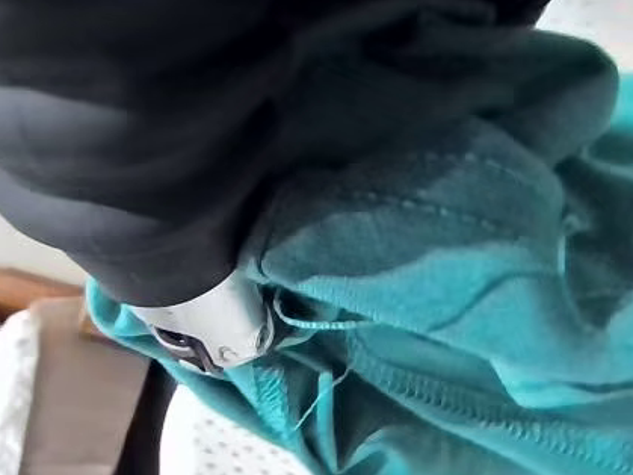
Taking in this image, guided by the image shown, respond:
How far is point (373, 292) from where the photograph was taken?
0.260 feet

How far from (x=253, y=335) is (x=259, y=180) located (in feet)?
0.116

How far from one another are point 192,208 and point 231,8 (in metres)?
0.029

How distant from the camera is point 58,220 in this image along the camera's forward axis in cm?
7.1

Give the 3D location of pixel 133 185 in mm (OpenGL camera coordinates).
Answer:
(-27, 8, -67)

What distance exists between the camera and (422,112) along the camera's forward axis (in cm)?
8.0

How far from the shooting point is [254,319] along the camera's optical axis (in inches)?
3.75

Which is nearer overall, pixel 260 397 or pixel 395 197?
pixel 395 197

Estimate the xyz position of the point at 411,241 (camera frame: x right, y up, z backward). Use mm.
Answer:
(16, -1, -77)

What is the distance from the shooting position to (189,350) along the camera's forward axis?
97 millimetres

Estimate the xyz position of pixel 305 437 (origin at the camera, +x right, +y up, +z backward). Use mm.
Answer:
(-3, -55, -123)

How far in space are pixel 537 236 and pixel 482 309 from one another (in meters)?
0.015

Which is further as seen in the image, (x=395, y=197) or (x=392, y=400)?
(x=392, y=400)

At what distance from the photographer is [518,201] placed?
76 mm

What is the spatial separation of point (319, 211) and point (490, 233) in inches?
1.12

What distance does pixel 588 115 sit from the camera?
0.088 m

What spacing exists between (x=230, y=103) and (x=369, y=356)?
0.233 ft

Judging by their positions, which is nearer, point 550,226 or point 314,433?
point 550,226

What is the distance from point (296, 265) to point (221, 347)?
0.099 feet

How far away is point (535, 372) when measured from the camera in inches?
3.36

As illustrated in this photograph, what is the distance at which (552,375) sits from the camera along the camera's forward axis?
8.6cm
